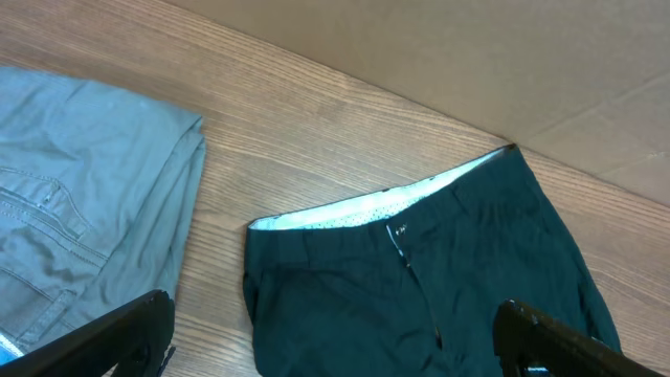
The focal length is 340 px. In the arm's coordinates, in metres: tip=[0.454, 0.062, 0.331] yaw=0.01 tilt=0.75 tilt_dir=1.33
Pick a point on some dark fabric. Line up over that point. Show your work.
Dark fabric: at (350, 310)
Going straight down, the gripper lands at: (271, 288)
Gap right in the picture: about 0.096 m
Gap up in the picture: about -0.025 m
Picture right, in the arm's axes = (cos(yaw), sin(yaw)) = (cos(0.01), sin(0.01)) = (1.000, 0.010)
Picture up, in the arm's axes = (-sin(yaw), cos(yaw)) = (-0.010, 1.000)
Move = gap right * picture right + gap up * picture up = 0.096 * (1.000, 0.010) + (-0.025) * (-0.010, 1.000) = (0.096, -0.024) m
Goal = tip + move = (0.454, 0.062) + (0.096, -0.024) = (0.550, 0.038) m
Distance to move = sqrt(0.096^2 + (-0.024)^2) = 0.099 m
Already lined up (within 0.02 m)? 0.099 >= 0.02, so no
